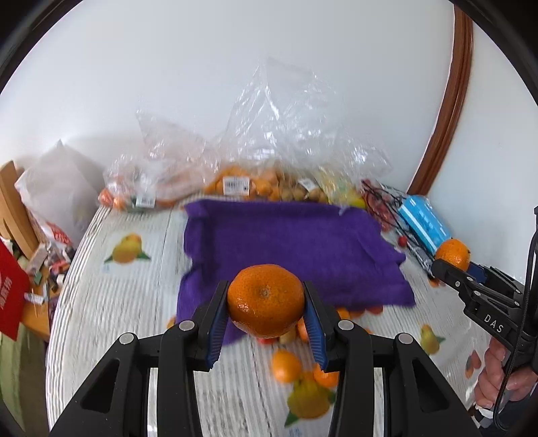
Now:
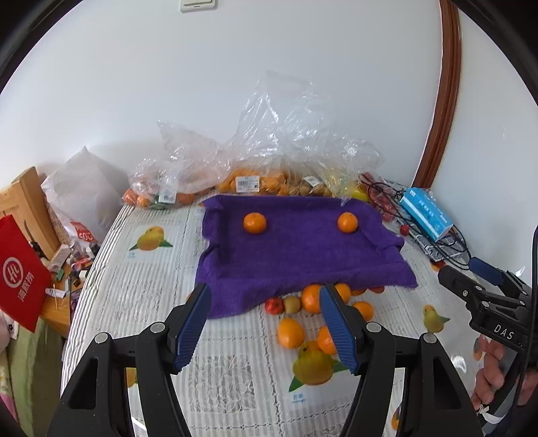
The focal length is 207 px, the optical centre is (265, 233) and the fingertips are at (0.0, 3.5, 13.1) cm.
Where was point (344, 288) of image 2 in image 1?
[343, 311]
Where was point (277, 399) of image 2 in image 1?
[272, 435]
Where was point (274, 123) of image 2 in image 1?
[274, 120]
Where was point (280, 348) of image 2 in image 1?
[274, 382]
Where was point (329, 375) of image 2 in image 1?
[326, 407]
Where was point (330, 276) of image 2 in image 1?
[328, 298]
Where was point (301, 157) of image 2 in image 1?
[303, 162]
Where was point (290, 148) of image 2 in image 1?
[290, 151]
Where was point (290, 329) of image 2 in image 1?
[285, 362]
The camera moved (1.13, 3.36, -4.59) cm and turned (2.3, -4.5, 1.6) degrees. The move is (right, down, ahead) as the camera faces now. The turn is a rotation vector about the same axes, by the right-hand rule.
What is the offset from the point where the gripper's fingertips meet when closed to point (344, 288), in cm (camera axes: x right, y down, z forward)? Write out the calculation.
In image 1: (343, 311)
Lens distortion: too large to triangulate
Depth by eye ≈ 27.5 cm
Right of the camera ≈ 11.3 cm
Down from the camera ≈ 7.9 cm
Offset = (right, down, depth) - fingertips = (11.3, 7.9, 27.5) - (0.0, 3.5, 13.1) = (11.3, 4.4, 14.4) cm
Between the fingers? no
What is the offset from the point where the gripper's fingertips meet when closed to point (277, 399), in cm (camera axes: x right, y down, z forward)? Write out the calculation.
In image 1: (272, 435)
Lens distortion: too large to triangulate
Depth by eye ≈ 17.9 cm
Right of the camera ≈ 1.4 cm
Down from the camera ≈ 18.9 cm
Offset = (right, down, depth) - fingertips = (1.4, 18.9, 17.9) - (0.0, 3.5, 13.1) = (1.4, 15.4, 4.8) cm
Between the fingers? no
